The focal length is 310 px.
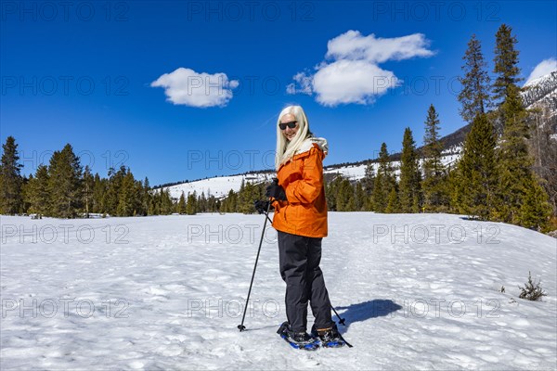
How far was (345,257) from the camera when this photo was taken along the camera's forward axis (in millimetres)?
9641

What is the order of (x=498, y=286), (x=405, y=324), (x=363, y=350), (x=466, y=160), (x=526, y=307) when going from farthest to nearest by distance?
(x=466, y=160) → (x=498, y=286) → (x=526, y=307) → (x=405, y=324) → (x=363, y=350)

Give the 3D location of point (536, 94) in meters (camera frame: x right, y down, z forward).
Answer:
(26.24, -9.31, 31.67)

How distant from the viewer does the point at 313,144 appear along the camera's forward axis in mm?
3496

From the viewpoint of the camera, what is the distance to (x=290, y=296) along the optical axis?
3516mm

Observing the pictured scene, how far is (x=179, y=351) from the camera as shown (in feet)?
10.7

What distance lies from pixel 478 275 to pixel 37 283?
9216 millimetres

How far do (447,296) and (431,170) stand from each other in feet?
133

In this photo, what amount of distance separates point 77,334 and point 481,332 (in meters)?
5.00

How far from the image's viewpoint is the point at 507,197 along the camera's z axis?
24.7 m

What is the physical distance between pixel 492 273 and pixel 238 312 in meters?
6.21

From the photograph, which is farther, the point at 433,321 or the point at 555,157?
the point at 555,157

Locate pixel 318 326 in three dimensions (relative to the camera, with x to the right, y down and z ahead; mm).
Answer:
(459, 1610, 3537)

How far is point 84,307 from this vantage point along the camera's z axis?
4.58m

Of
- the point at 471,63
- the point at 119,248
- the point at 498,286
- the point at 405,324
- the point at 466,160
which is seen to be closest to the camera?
the point at 405,324

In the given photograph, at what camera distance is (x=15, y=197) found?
51938mm

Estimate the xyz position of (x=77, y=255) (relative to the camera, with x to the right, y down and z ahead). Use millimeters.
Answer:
(-5883, 2051, 9102)

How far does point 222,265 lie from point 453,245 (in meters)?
7.95

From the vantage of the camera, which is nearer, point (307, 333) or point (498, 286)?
point (307, 333)

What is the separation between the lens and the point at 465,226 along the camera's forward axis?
15.2 meters

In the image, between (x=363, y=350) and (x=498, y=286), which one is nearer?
(x=363, y=350)

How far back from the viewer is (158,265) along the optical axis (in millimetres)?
7770

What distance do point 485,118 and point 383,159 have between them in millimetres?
34446
